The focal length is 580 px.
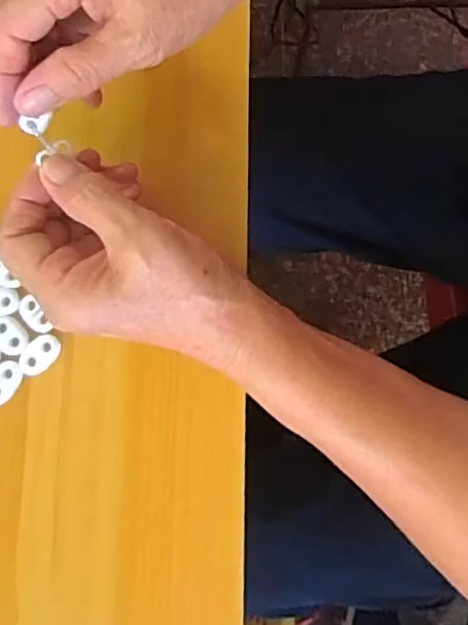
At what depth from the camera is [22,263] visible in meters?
0.26

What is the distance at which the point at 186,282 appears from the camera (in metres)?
0.26

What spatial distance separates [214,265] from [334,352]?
0.243ft

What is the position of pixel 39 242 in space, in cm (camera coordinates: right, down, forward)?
(-9.0, -3.6, 26.7)

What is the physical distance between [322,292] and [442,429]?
573 mm

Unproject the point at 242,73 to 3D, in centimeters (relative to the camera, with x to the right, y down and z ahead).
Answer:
(0.5, -14.6, 32.3)

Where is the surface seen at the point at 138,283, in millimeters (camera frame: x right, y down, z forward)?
(-42, -16, 255)

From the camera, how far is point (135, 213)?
9.89 inches

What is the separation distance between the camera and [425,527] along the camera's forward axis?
0.28 metres

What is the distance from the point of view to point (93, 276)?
0.26 metres

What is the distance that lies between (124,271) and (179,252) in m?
0.03

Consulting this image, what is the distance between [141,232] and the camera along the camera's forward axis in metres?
0.25

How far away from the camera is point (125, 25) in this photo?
23.4cm

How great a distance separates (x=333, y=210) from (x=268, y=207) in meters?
0.05

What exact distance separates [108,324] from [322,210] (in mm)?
211

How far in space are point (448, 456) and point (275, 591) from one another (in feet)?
0.57

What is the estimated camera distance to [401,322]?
2.807 feet

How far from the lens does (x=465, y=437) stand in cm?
28.6
